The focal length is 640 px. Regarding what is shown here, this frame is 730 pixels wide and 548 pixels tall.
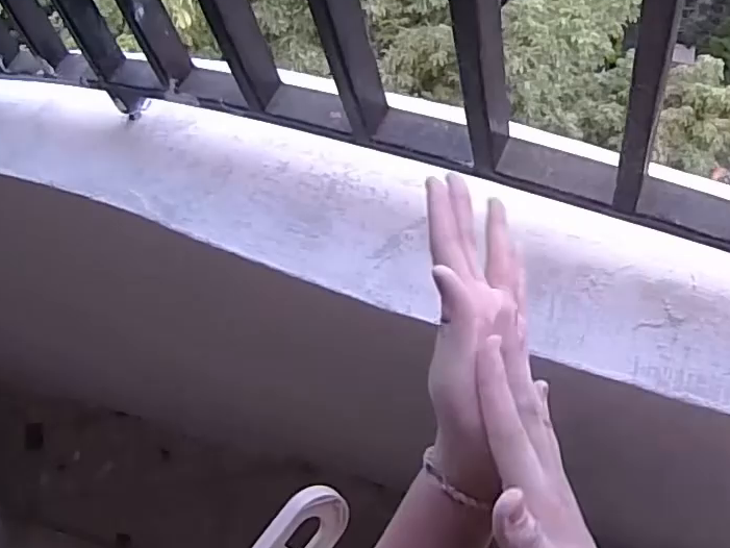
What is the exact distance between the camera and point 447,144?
50.4cm

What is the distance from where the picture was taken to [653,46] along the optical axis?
0.293 metres

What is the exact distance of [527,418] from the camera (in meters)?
0.302

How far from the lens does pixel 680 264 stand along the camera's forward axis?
18.93 inches

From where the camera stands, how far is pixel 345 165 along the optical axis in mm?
613

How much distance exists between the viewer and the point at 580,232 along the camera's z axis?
0.519 metres

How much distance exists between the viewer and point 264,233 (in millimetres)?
593

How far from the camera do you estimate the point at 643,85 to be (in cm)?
32.2
